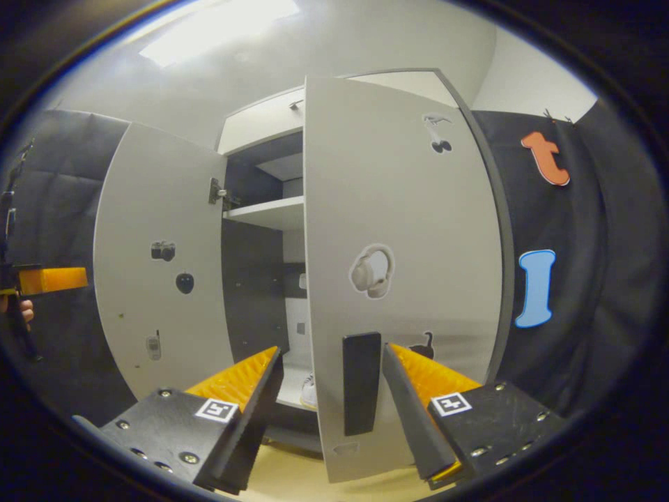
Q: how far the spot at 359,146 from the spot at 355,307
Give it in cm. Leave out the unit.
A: 18.9
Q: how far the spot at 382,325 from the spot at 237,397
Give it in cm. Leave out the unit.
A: 16.2
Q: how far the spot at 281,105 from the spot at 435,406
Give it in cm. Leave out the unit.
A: 56.4
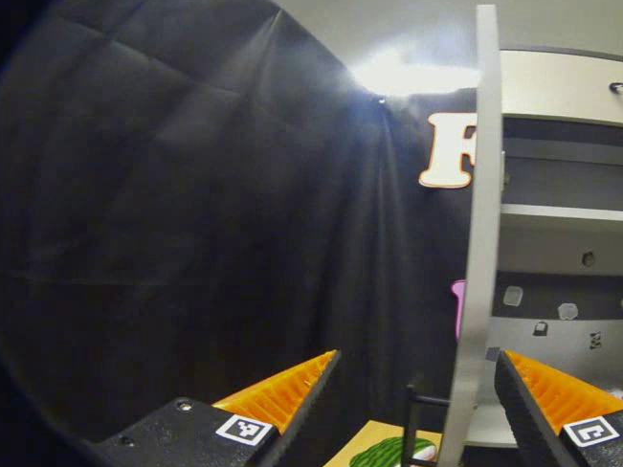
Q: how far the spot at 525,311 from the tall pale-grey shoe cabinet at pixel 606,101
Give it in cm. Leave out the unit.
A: 51.6
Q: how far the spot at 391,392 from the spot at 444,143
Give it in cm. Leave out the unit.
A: 108.0
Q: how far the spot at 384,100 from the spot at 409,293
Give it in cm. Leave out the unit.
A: 87.7
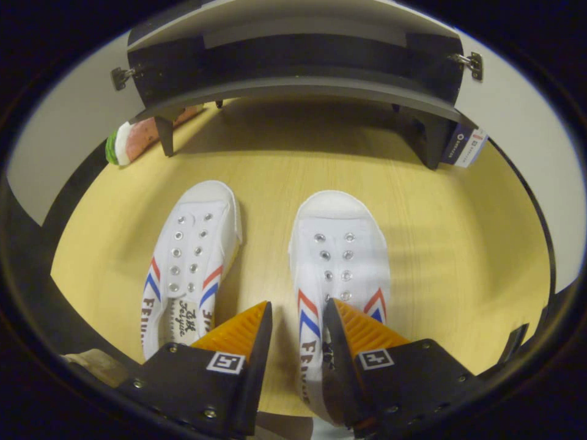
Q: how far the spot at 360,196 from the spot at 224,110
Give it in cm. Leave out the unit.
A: 43.2
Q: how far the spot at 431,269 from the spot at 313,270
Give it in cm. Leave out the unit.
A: 13.2
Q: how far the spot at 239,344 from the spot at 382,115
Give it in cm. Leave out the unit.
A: 48.7
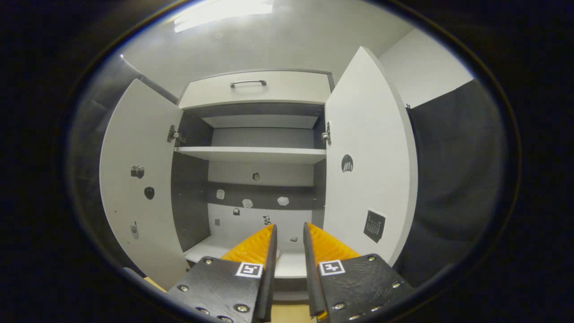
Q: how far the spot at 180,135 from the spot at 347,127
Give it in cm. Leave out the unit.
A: 50.1
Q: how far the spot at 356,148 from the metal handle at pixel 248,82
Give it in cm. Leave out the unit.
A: 38.4
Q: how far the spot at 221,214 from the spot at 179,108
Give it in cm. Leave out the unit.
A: 54.9
